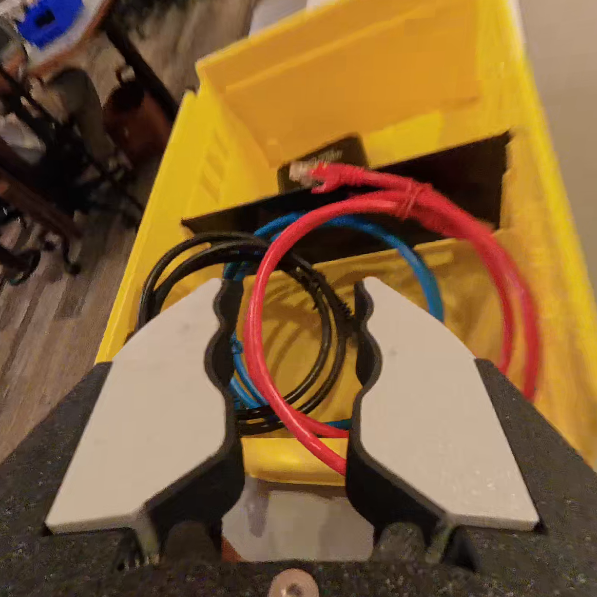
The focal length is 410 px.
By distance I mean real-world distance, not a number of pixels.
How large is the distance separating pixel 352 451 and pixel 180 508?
1.18 inches

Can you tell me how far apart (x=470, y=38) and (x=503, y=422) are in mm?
304

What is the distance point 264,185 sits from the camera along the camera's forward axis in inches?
14.58

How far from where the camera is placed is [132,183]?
7.784 ft

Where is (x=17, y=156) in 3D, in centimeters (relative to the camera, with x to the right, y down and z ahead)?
(-116.4, -57.6, 172.5)

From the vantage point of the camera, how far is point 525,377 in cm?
17.2

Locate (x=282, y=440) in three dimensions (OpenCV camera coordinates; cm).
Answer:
(-0.9, 7.2, 20.3)

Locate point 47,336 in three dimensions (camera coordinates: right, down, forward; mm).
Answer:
(-1212, 196, 1974)

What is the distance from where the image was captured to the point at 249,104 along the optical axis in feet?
1.130

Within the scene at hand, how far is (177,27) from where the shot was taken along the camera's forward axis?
10.681ft

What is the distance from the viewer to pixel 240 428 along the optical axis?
0.733ft

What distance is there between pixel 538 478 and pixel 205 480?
0.055m

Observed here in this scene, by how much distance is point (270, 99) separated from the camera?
34.0cm

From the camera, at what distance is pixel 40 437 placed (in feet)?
0.238

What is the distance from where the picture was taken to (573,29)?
32.5 centimetres

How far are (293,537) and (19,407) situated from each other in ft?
6.682
